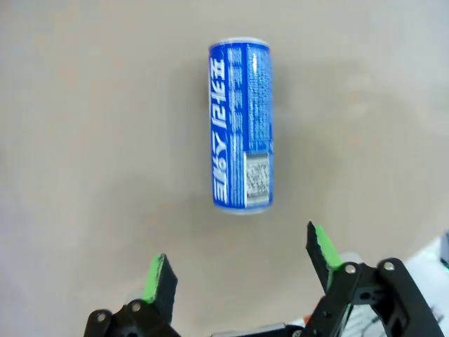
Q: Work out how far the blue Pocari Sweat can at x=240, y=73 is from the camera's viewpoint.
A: ~17.5cm
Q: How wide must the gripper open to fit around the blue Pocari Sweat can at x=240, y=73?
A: ~4.7cm
